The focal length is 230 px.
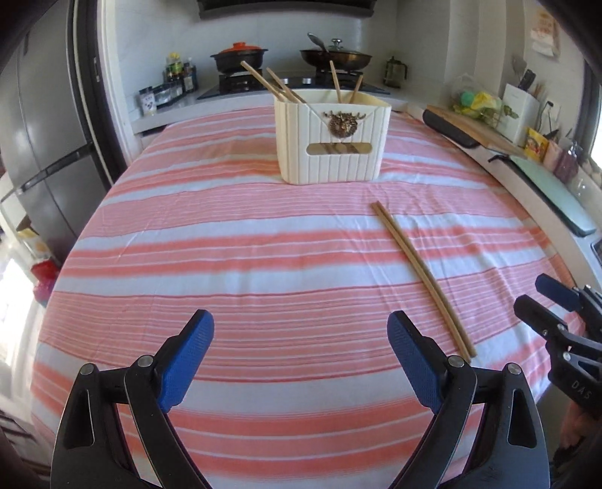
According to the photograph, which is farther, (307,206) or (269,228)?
(307,206)

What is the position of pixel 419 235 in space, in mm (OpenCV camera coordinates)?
(153, -17, 267)

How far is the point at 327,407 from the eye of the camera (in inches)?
5.58

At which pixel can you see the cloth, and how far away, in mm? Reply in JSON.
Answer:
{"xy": [263, 263], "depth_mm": 237}

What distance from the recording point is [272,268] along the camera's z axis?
0.766 ft

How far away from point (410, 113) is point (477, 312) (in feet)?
2.57

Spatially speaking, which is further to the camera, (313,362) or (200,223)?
(200,223)

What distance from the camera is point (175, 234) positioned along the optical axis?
10.47 inches

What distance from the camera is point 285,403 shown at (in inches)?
5.69

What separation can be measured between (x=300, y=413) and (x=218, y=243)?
0.646 feet

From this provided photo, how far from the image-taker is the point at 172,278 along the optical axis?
0.727 feet

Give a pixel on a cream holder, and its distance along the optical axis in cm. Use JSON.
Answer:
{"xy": [333, 141], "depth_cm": 29.0}

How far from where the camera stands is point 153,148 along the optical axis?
48.3 centimetres

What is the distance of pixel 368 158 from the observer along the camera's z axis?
317 mm

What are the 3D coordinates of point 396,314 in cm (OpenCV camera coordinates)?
(4.7, 3.2, 10.3)

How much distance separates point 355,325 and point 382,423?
9.0 centimetres

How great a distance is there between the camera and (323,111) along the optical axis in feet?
0.84

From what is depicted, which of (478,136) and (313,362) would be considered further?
(478,136)

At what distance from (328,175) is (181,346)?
12.07 inches
